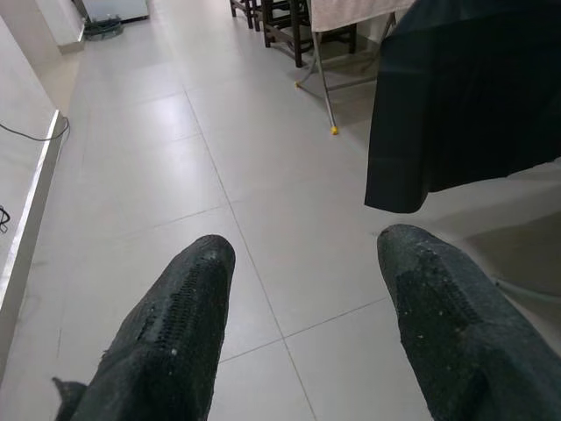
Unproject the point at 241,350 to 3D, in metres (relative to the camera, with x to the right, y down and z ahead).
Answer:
(-0.105, 0.344, 0.876)

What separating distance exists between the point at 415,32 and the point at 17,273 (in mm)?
1198

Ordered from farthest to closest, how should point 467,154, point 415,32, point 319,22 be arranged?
point 319,22 → point 467,154 → point 415,32

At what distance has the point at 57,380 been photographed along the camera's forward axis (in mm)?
830

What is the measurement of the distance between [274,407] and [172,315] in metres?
0.827

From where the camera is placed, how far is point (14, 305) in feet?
3.259

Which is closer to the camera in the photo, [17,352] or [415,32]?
[415,32]

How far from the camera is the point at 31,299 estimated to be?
40.58 inches

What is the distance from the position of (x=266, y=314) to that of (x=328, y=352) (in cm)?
18.5

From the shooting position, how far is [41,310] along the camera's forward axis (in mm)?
1001

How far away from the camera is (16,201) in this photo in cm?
116.7

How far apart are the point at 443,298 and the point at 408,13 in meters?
0.651

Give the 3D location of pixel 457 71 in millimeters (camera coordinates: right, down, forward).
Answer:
(301, -241, 623)

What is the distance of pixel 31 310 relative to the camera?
1.006m

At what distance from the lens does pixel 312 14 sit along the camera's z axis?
1.056m

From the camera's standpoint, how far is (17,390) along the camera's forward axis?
85.2 centimetres

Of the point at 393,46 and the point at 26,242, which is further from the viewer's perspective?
the point at 26,242

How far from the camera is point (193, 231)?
117.5 cm

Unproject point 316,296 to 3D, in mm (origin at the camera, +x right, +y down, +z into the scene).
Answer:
(86, 231, 954)

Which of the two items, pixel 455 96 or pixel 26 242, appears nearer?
pixel 455 96

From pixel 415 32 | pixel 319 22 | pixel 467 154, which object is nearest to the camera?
pixel 415 32

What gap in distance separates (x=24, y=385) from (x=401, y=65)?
109.6cm

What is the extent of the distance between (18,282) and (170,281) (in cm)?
124.0
